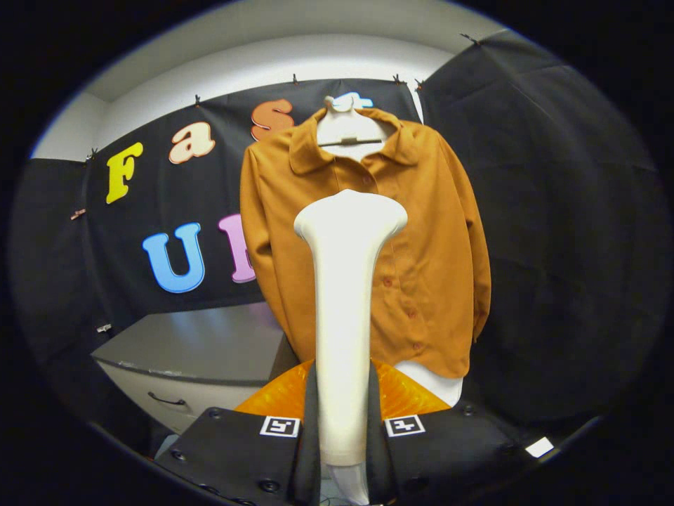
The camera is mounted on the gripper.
Which sits closer to the camera, the white garment steamer at x=346, y=295 or the orange-brown buttoned shirt at x=430, y=239, in this frame? Reply in plain English.
In the comparison between the white garment steamer at x=346, y=295 and the orange-brown buttoned shirt at x=430, y=239, the closer to the camera is the white garment steamer.

Looking at this photo, what's the depth of the grey cabinet at x=199, y=352? Reply in plain English.
The picture puts the grey cabinet at x=199, y=352 at a depth of 32.1 centimeters.

How much distance lies between the grey cabinet at x=199, y=352 and the white mannequin torso at x=346, y=126, point to point? Reply in plain English.
The white mannequin torso at x=346, y=126 lies at a distance from the grey cabinet at x=199, y=352 of about 55.8 centimeters.

Of the white mannequin torso at x=346, y=126 and point x=515, y=212, which has the smaller depth? Reply in plain English.
Of the two, the white mannequin torso at x=346, y=126 and point x=515, y=212, the one nearest the camera is the white mannequin torso at x=346, y=126.

